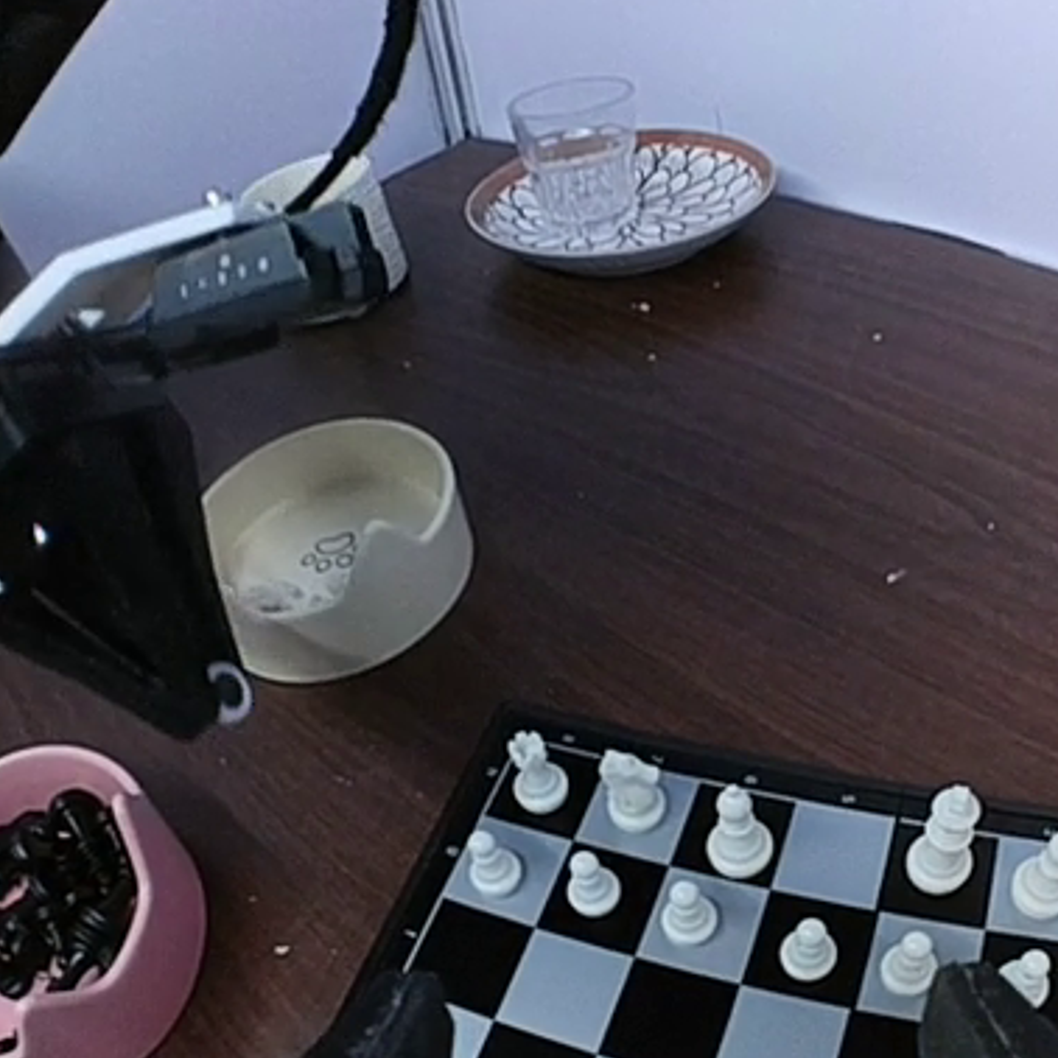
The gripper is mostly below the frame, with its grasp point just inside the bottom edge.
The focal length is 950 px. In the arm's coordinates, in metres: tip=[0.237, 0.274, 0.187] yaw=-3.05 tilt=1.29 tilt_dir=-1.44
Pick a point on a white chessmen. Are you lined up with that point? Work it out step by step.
White chessmen: pixel (1045, 883)
Spot straight below the gripper: below the image
Error right in the image ≈ 0.086 m
Error up in the image ≈ 0.083 m
Image right, in the arm's axes = (cos(yaw), sin(yaw)) = (cos(-3.05), sin(-3.05)) = (-0.996, -0.091)
Image up, in the arm's axes = (-sin(yaw), cos(yaw)) = (0.091, -0.996)
Move = error right × image right + error up × image up = 0.086 × (-0.996, -0.091) + 0.083 × (0.091, -0.996) = (-0.078, -0.090) m
Goal = tip + move = (0.237, 0.274) + (-0.078, -0.090) = (0.159, 0.184) m
Distance to move = √((-0.078)² + (-0.090)²) = 0.119 m
Lined up (within 0.02 m)? 0.119 ≥ 0.02, so no
